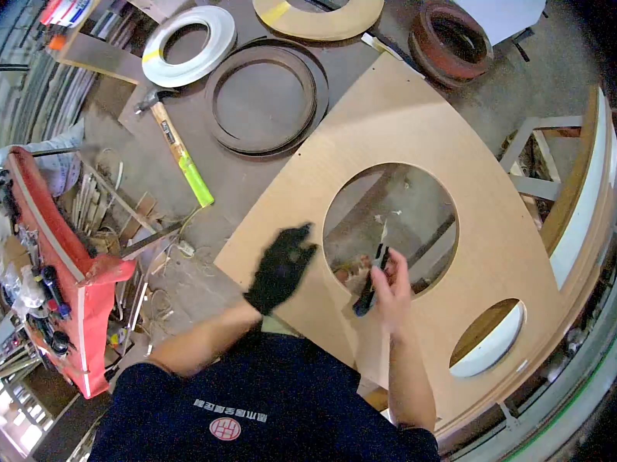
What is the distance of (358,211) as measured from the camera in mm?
1217

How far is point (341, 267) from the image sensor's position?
128.7 cm

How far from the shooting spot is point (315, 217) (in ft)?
1.541

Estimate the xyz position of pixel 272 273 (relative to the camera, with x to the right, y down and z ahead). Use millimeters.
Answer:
(-58, 70, 380)

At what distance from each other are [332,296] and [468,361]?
1.642 ft

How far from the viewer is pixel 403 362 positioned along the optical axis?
361mm

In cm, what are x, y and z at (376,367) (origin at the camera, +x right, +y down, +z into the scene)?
(18.2, 35.0, 52.5)

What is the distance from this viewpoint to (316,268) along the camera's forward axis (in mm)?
479

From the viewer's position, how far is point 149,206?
1215mm

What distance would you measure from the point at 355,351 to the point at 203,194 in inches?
19.76

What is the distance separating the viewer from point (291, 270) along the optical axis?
1.239 ft

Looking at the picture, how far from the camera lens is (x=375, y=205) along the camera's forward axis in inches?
48.91

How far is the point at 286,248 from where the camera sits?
0.383 metres

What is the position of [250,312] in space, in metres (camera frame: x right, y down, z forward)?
(-0.088, 0.126, 0.343)

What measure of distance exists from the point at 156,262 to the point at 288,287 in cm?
133.9
